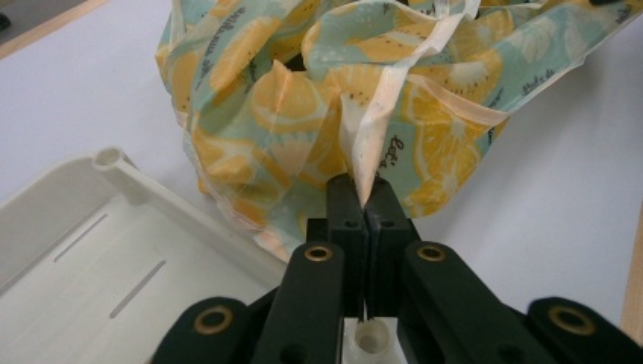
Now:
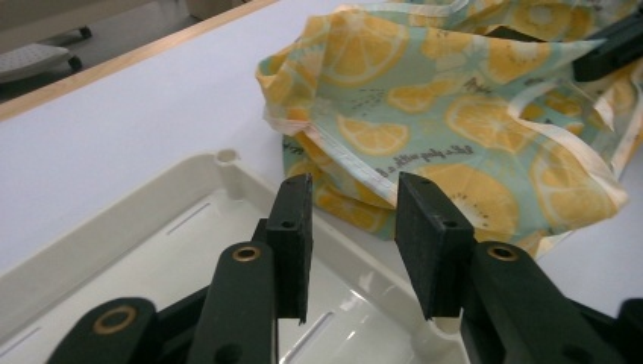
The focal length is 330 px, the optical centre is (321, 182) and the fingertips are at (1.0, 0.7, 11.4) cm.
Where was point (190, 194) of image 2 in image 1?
[79, 208]
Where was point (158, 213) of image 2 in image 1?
[37, 237]
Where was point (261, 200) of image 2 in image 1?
[162, 204]
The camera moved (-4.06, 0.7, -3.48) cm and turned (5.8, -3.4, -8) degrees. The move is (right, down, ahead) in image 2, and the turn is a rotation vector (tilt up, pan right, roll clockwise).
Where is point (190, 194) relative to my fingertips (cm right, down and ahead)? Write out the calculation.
Match in image 1: (79, 208)
Lens distortion: small
Corrected for the turn = (79, 208) rotated by (-5.8, 3.4, 8) degrees = (103, 208)
Shift in x = 103 - 190 = -87 px
Pixels from centre = 103 - 321 = -218 px
Depth = (focal length · move right - pixels from centre · move ahead) / shift = (330 · (-4.06) - (-218) · (-3.48)) / (-87) = (-1339.8 - 758.64) / (-87) = -2098.44 / (-87) = 24.1 cm
Right of the camera = (x - centre x) · depth / focal length = (190 - 321) · 24.1 / 330 = -9.6 cm
Down from the camera = (y - centre y) · depth / focal length = (194 - 182) · 24.1 / 330 = 0.9 cm
From the fingertips = (right, down, depth) - fingertips = (-9.6, 0.9, 24.1) - (1.0, 0.7, 11.4) = (-10.6, 0.2, 12.7) cm
Between the fingers? no
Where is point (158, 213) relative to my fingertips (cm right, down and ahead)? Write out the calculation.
Match in image 1: (37, 237)
Lens distortion: small
Corrected for the turn = (37, 237) rotated by (-5.8, 3.4, 8) degrees = (59, 231)
Shift in x = 59 - 158 = -99 px
Pixels from centre = 59 - 321 = -262 px
Depth = (focal length · move right - pixels from centre · move ahead) / shift = (330 · (-4.06) - (-262) · (-3.48)) / (-99) = (-1339.8 - 911.76) / (-99) = -2251.56 / (-99) = 22.7 cm
Right of the camera = (x - centre x) · depth / focal length = (158 - 321) · 22.7 / 330 = -11.2 cm
Down from the camera = (y - centre y) · depth / focal length = (213 - 182) · 22.7 / 330 = 2.1 cm
From the fingertips = (right, down, depth) - fingertips = (-11.2, 2.1, 22.7) - (1.0, 0.7, 11.4) = (-12.2, 1.4, 11.3) cm
Between the fingers? no
